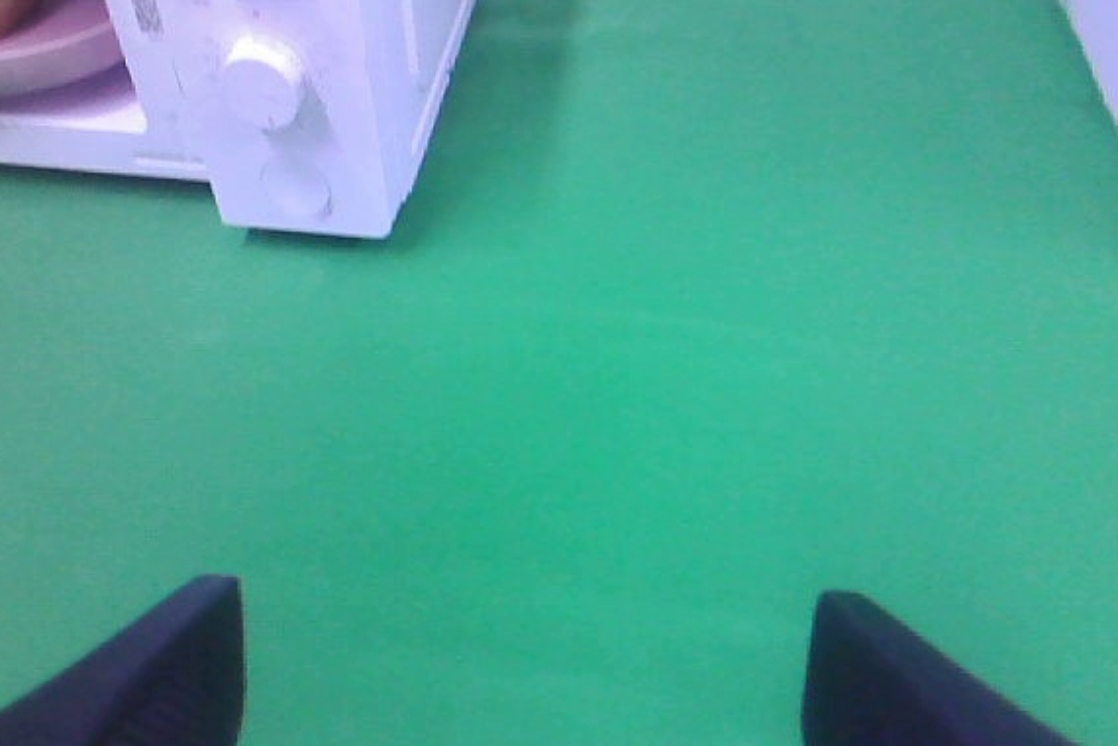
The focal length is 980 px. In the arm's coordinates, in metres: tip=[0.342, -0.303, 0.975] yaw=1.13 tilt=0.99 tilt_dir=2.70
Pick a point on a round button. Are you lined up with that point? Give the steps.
Round button: pixel (263, 73)
Where the gripper would land if lowered straight down: below the picture
Error right in the picture ≈ -0.115 m
Error up in the picture ≈ 0.328 m
Picture right, in the arm's axes = (cos(yaw), sin(yaw)) = (cos(1.13), sin(1.13)) = (0.427, 0.904)
Picture up, in the arm's axes = (-sin(yaw), cos(yaw)) = (-0.904, 0.427)
Move = error right · picture right + error up · picture up = -0.115 · (0.427, 0.904) + 0.328 · (-0.904, 0.427) = (-0.346, 0.036) m
New position = tip + move = (0.342, -0.303) + (-0.346, 0.036) = (-0.004, -0.267) m
Distance to move = √((-0.346)² + 0.036²) = 0.348 m
Lined up (within 0.02 m)? 0.348 ≥ 0.02, so no
